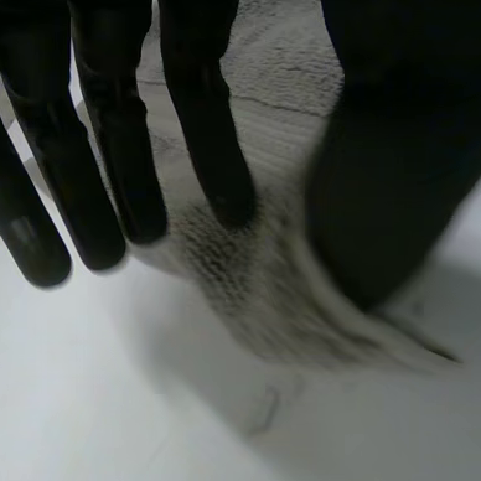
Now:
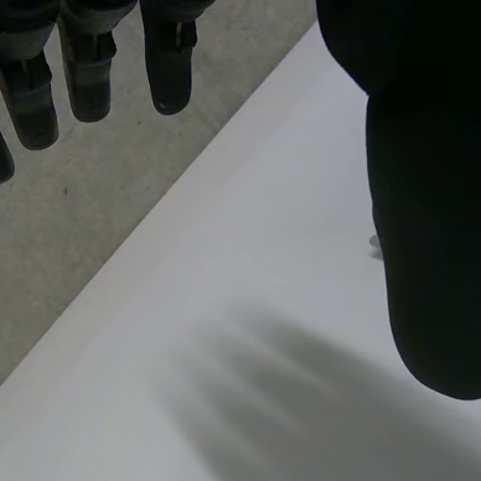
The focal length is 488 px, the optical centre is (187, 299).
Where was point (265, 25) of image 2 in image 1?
out of view
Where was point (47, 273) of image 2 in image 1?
out of view
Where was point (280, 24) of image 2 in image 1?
out of view
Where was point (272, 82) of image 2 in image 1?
out of view
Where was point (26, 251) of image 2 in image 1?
out of view
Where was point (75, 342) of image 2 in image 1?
out of view
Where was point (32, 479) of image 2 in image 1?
out of view
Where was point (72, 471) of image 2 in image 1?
out of view
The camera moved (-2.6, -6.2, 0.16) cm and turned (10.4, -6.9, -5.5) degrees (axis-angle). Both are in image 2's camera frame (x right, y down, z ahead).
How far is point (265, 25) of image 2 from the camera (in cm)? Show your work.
In image 1: out of view, so can't triangulate
Depth by eye ~ 66.4 cm
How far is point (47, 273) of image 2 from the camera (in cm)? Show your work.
In image 1: out of view, so can't triangulate
Depth by eye ~ 63.7 cm
